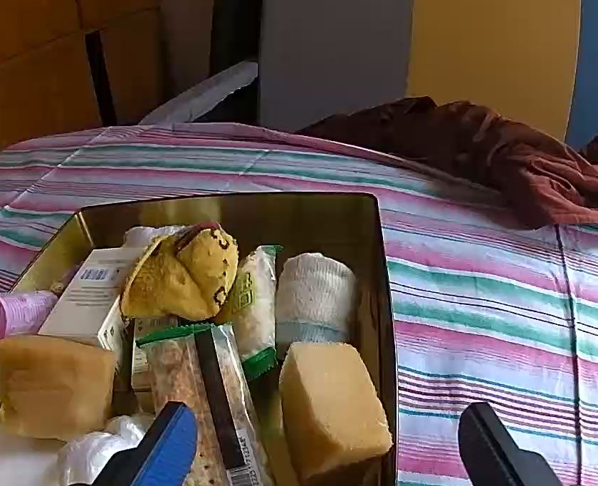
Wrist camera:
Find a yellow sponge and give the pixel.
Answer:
332,410
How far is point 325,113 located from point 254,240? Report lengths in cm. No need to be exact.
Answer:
74 cm
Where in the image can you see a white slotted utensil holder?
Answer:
Not found
